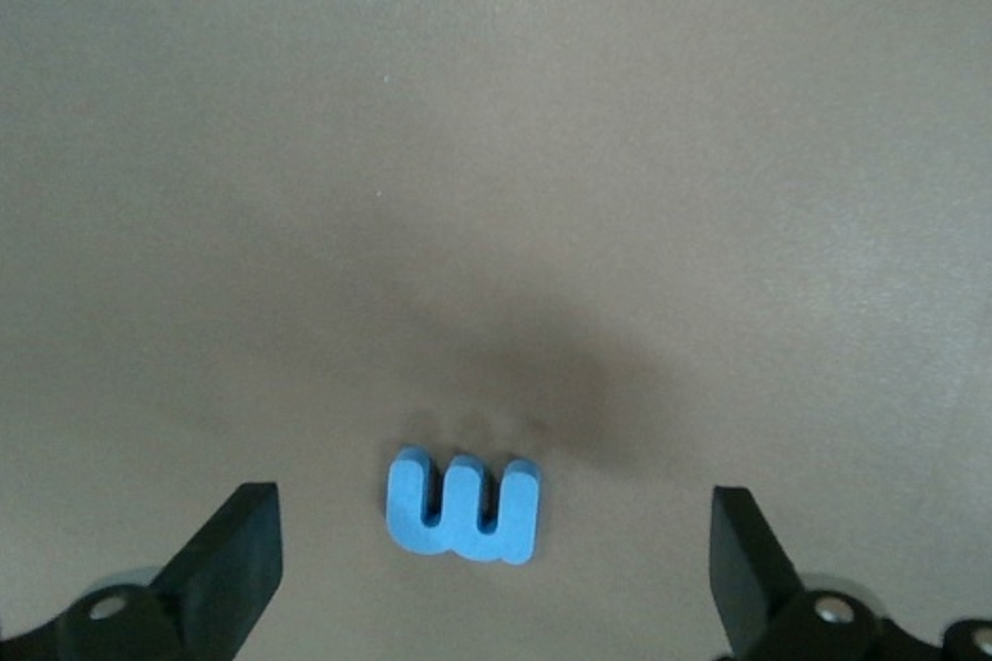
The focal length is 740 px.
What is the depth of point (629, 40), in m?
0.17
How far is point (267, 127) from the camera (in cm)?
17.2
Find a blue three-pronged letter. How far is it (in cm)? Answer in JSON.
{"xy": [464, 504], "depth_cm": 17.4}
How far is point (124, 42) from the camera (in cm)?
17.1
